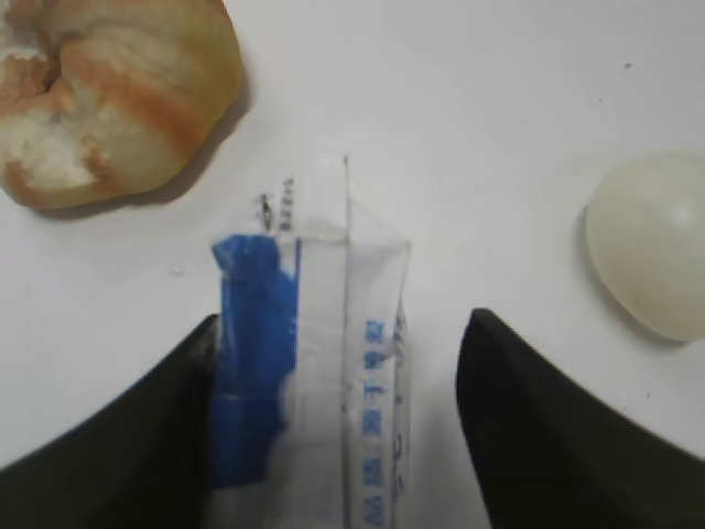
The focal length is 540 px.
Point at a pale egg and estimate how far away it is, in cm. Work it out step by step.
Pixel: (649, 243)
Opposite edges: (644, 157), (644, 326)
Span in the image = 326 − 157 = 169 px
Real span ≈ 5.3 cm
Depth = focal length × real span / span in the image = 540 × 5.3 / 169 = 16.9 cm
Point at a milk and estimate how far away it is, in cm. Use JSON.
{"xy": [315, 365], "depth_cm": 8.8}
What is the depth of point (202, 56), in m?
0.182
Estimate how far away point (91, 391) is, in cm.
19.0
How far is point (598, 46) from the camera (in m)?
0.214
